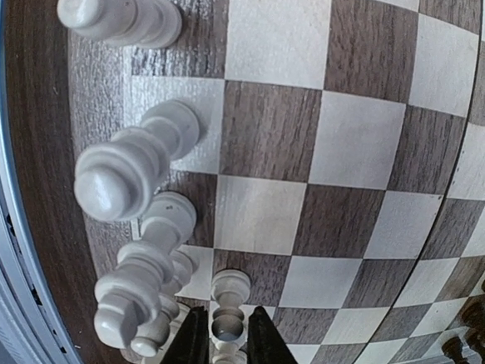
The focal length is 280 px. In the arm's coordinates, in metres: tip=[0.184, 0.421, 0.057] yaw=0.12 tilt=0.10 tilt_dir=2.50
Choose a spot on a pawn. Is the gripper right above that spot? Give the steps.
Pawn: pixel (230, 290)
Where the gripper would land: (227, 318)
Offset right in the picture ≈ 0.000 m
Offset up in the picture ≈ 0.003 m
Picture right, in the arm's axes = (cos(yaw), sin(yaw)) = (cos(0.12), sin(0.12)) = (0.993, 0.120)
Picture up, in the arm's axes = (-sin(yaw), cos(yaw)) = (-0.120, 0.993)
Move = offset right × picture right + offset up × picture up = 0.000 × (0.993, 0.120) + 0.003 × (-0.120, 0.993) = (0.000, 0.003) m
Goal = tip + move = (0.184, 0.421) + (0.000, 0.003) = (0.184, 0.424) m
Length of the move = √(0.000² + 0.003²) = 0.003 m
Lined up (within 0.02 m)? 0.003 < 0.02, so yes
